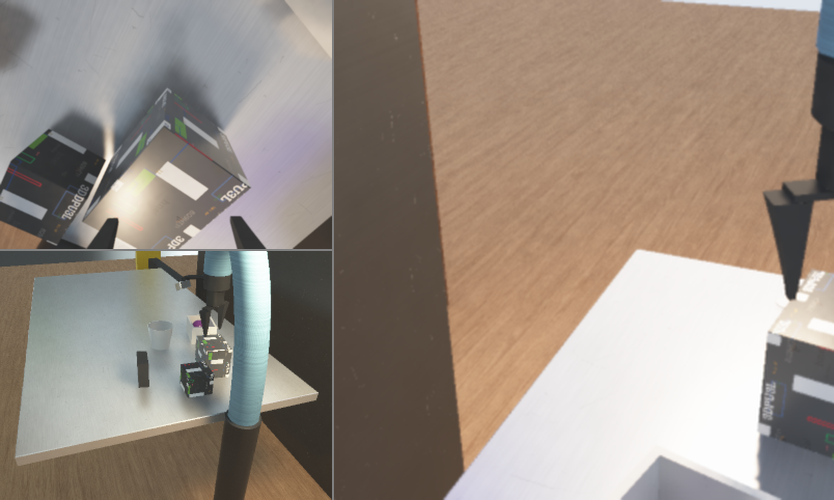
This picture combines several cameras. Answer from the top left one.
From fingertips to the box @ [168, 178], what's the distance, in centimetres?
2.8cm

